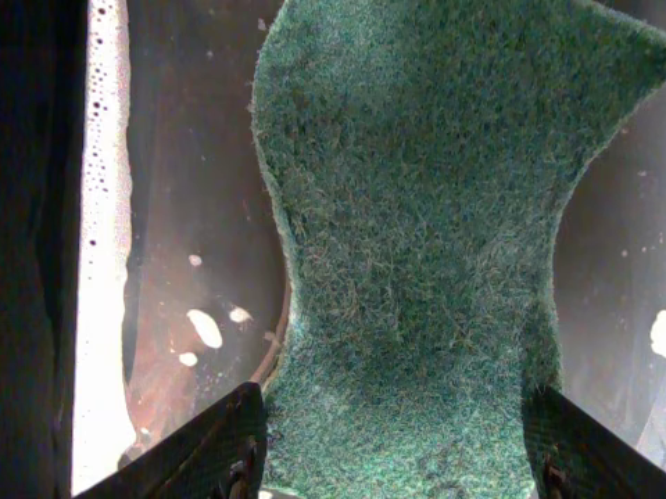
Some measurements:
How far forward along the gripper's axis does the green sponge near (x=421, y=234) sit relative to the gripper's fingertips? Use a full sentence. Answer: The forward offset of the green sponge near (x=421, y=234) from the gripper's fingertips along the gripper's axis is 0.008 meters.
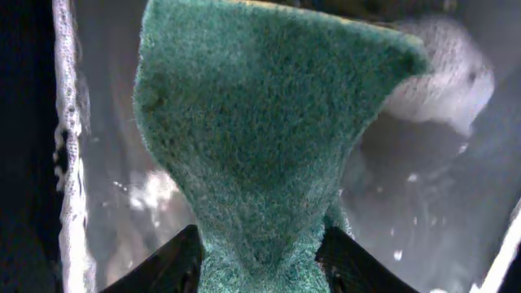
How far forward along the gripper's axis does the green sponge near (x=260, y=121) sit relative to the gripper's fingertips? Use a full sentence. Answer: The forward offset of the green sponge near (x=260, y=121) from the gripper's fingertips along the gripper's axis is 0.005 meters.
